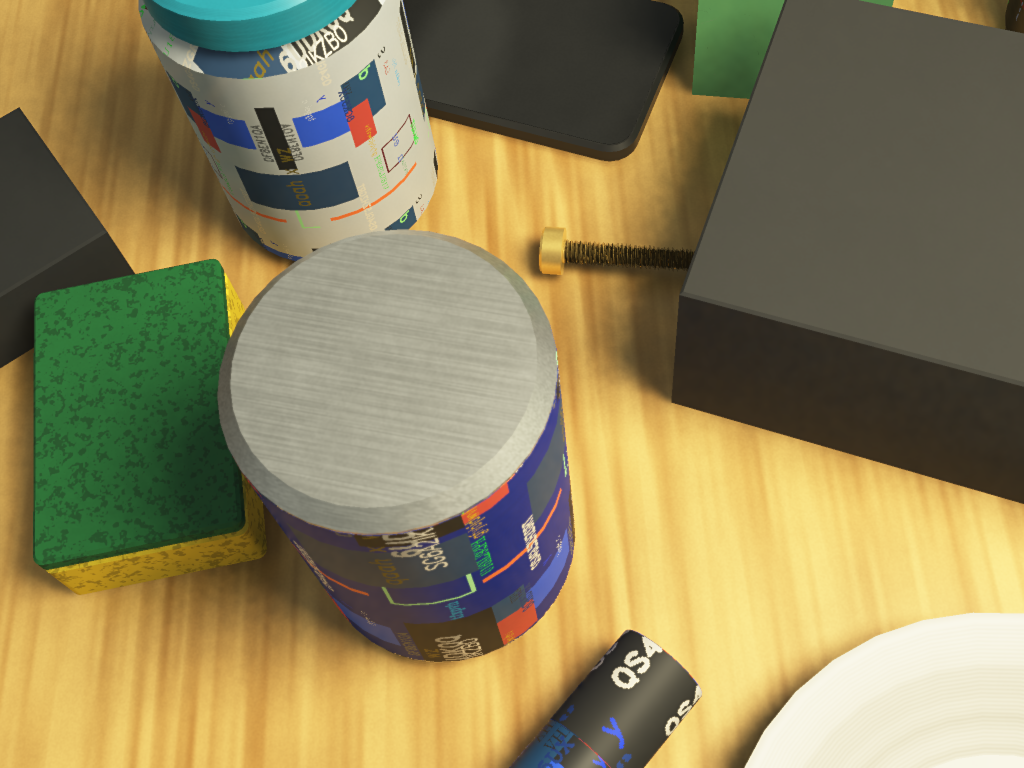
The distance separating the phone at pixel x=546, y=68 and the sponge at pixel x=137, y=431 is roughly 18.8 cm.
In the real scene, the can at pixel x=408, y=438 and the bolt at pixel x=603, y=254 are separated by 15.4 cm, point to point.
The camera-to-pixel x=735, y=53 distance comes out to 40.3 cm.
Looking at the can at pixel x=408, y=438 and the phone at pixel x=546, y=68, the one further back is the phone.
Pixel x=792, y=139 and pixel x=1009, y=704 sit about 15.9 cm from each other.
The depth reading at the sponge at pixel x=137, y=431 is 34.8 cm.
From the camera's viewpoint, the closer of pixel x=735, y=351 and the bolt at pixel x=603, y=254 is pixel x=735, y=351.
